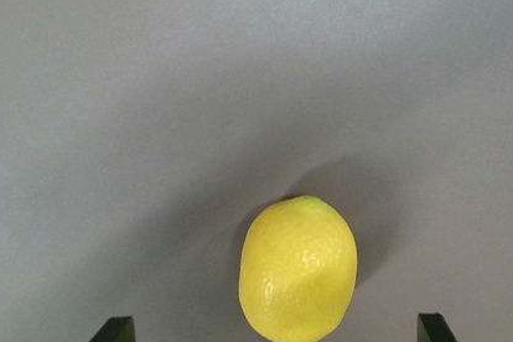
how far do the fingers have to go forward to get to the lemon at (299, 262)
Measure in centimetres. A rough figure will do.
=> About 7 cm, forward only.
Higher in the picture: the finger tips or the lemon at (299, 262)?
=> In the picture, the lemon at (299, 262) appears higher than the finger tips.
